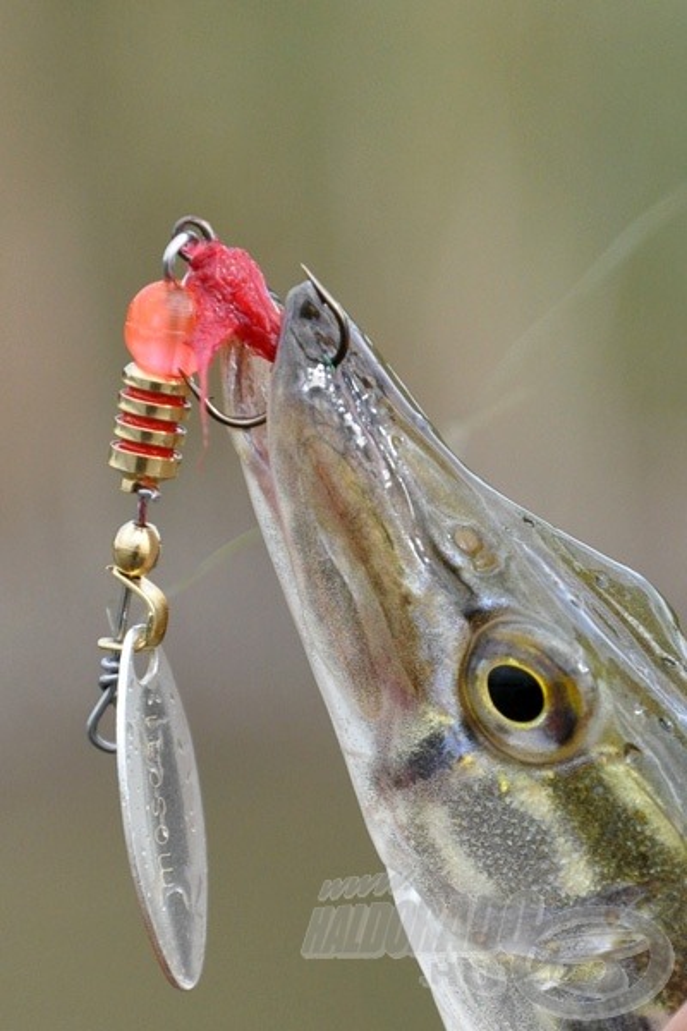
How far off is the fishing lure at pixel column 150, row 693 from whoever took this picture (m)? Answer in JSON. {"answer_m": 0.161}
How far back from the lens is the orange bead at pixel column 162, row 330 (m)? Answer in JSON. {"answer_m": 0.155}
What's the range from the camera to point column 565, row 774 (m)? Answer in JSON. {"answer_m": 0.153}
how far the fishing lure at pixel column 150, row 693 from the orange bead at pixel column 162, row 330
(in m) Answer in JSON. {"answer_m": 0.028}
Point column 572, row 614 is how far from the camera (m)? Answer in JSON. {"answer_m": 0.158}
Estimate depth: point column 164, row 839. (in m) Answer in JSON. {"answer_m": 0.157}
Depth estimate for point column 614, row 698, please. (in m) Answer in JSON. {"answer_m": 0.156}
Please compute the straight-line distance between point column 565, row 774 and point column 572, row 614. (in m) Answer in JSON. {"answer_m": 0.013}
